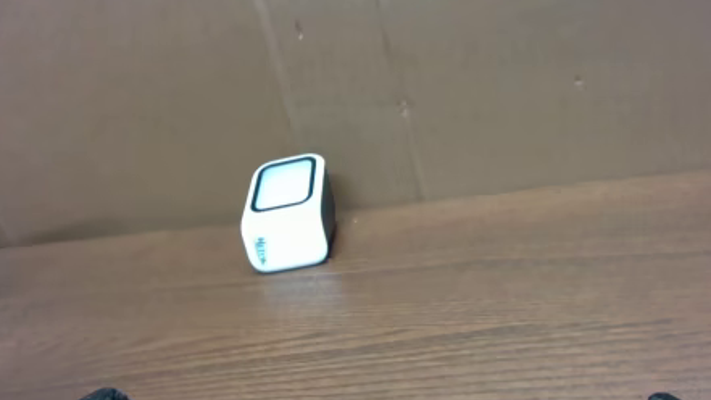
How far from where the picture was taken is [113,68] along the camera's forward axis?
72.1cm

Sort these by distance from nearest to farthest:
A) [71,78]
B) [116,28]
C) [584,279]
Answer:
[584,279] → [116,28] → [71,78]

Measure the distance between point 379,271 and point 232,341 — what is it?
0.153 meters

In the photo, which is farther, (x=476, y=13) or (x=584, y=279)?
(x=476, y=13)

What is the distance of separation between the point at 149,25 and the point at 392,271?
44.1cm

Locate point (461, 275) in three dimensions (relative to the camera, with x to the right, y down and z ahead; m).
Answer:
(0.099, 0.069, 0.475)

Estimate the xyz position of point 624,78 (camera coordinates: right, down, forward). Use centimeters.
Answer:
(28.0, -12.7, 53.1)

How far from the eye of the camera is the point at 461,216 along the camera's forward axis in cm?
58.5

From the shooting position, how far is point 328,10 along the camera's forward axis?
0.597 m

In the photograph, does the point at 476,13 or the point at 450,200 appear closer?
the point at 476,13

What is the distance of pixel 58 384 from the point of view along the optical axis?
482 mm

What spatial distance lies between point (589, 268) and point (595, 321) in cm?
7.2

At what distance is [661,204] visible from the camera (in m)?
0.498

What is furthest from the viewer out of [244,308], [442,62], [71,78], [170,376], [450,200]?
[71,78]

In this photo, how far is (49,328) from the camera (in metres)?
0.594

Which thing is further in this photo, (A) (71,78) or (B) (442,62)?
(A) (71,78)

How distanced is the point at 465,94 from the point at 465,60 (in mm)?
37

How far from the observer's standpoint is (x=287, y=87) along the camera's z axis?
65.1 centimetres

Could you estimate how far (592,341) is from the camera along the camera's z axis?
1.151 feet

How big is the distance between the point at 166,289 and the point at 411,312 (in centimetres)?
31.2

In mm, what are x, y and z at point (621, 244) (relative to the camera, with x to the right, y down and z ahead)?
(239, 40, 451)

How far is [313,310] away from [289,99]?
0.287 m

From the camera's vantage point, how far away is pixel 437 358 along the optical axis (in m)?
0.378
